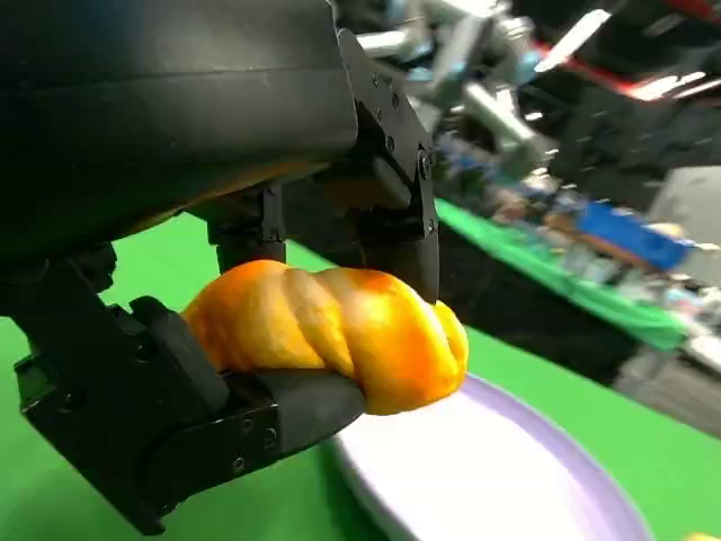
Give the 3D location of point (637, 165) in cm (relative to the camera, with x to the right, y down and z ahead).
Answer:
(120.5, -48.0, 196.0)

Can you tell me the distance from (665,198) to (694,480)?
138.6 centimetres

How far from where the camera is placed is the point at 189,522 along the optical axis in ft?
0.559

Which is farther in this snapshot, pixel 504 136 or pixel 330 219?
pixel 504 136

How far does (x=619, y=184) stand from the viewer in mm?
1990

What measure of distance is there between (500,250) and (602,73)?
174.43 inches

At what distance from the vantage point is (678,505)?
1.176 ft

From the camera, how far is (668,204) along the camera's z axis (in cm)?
148.2

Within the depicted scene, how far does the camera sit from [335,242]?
1.099 m

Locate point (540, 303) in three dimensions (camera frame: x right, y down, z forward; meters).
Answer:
(0.385, 0.070, 0.985)

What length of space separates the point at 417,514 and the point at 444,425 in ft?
0.322

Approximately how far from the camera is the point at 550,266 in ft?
3.253

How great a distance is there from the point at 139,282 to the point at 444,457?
0.251m

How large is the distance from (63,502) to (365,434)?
154mm

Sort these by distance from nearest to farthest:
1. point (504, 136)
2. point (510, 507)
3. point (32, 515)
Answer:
point (32, 515)
point (510, 507)
point (504, 136)

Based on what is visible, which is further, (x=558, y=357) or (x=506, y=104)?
(x=506, y=104)

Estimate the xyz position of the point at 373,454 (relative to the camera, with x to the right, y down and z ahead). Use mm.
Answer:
(4, 104, 253)

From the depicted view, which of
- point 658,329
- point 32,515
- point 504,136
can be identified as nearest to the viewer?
point 32,515

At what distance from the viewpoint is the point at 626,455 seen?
41.2cm

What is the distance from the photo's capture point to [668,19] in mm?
4051

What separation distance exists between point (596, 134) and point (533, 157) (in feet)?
2.350

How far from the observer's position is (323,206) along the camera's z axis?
1088mm

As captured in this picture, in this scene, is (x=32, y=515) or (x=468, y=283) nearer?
(x=32, y=515)
